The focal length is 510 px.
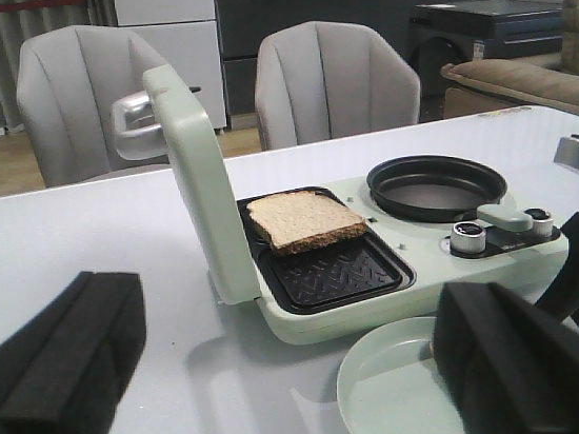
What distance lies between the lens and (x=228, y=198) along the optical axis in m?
0.370

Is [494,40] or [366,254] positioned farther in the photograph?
[494,40]

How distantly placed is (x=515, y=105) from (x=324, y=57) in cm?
68.2

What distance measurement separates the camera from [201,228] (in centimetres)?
38.2

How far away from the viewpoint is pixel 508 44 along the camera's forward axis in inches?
78.92

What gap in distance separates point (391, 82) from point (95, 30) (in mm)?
952

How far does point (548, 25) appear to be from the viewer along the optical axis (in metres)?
2.035

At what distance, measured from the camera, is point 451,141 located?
38.32 inches

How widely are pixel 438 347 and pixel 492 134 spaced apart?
978 mm

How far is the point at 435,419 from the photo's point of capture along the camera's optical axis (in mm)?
409

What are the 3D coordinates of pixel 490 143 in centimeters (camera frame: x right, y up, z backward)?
(37.2, 13.6, -95.2)

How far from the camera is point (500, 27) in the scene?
6.439 ft

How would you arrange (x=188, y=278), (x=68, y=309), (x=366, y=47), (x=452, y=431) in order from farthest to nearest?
(x=366, y=47) > (x=188, y=278) > (x=452, y=431) > (x=68, y=309)

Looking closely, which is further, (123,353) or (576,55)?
(576,55)

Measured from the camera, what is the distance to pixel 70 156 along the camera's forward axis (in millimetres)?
1593

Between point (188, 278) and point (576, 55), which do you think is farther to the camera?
point (576, 55)

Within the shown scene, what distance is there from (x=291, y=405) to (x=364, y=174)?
493 millimetres

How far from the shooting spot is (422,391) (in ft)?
1.423

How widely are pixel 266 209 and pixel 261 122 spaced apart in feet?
2.504

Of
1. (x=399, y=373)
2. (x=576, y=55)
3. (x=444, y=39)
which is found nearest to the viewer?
(x=399, y=373)

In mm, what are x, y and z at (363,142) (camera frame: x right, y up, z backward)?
(143, 143, -990)

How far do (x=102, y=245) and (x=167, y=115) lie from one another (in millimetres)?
366

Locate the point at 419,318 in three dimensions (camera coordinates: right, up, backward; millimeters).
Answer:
(120, -94, -483)
